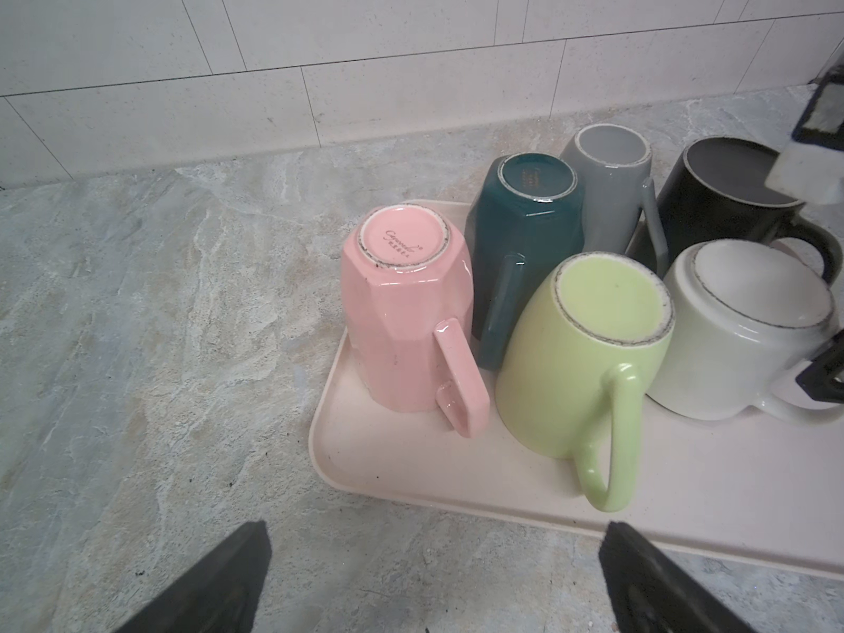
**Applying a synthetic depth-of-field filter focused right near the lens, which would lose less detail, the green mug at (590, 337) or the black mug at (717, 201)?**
the green mug

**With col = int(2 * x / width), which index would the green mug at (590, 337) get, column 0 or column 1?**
column 1

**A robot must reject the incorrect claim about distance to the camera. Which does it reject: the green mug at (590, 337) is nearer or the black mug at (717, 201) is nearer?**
the black mug is nearer

